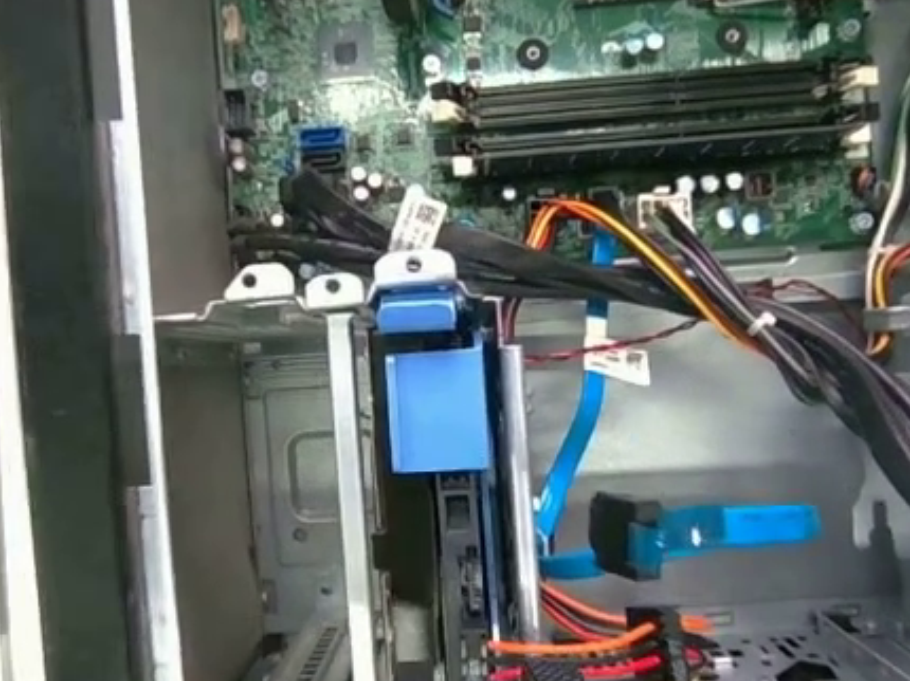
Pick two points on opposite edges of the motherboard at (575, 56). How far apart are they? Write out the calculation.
True size ≈ 24.3 cm
Endpoints: (221, 56), (866, 56)
Size in pixels = 866 − 221 = 645 px
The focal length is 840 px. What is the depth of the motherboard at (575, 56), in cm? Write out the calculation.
Depth = focal length × true size / size in pixels = 840 × 24.3 / 645 = 31.6 cm
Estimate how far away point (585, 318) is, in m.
0.28
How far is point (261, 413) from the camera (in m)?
0.34
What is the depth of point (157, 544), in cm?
17.6
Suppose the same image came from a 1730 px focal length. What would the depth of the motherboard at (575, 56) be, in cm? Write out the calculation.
Depth = focal length × true size / size in pixels = 1730 × 24.3 / 645 = 65.2 cm
